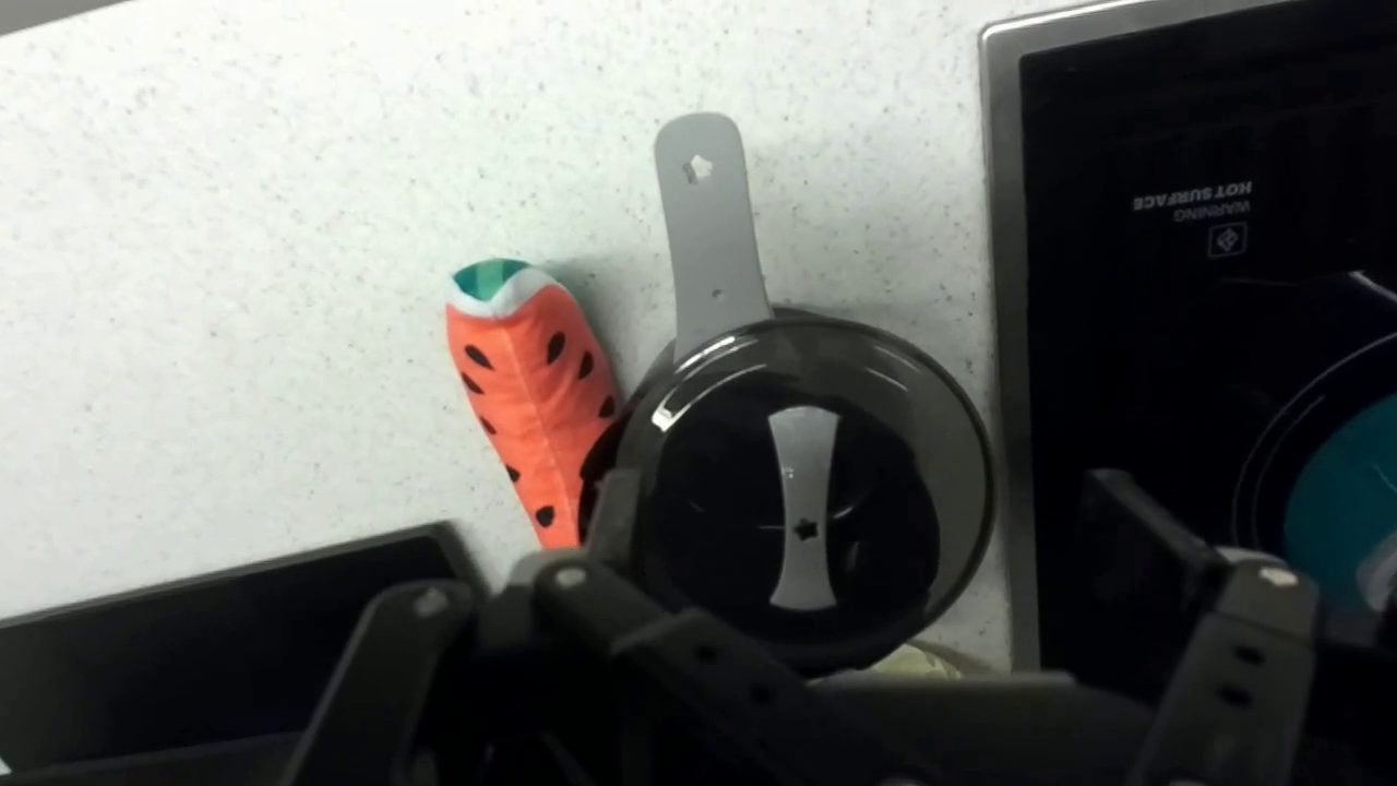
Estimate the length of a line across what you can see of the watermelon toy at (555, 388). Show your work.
True span: about 4.9 cm
Opposite edges: (482, 427), (609, 361)
Apparent span = sqrt((609 - 482)^2 + (427 - 361)^2) = 143 px
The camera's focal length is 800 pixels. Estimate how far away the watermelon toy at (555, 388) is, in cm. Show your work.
Depth = focal length * true span / apparent span = 800 * 4.9 / 143 = 27.4 cm
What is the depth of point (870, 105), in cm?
25.7
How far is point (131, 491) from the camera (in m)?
0.379
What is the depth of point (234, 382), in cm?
34.3
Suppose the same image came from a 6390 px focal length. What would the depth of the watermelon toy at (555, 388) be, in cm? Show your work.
Depth = focal length * true span / apparent span = 6390 * 4.9 / 143 = 219.0 cm
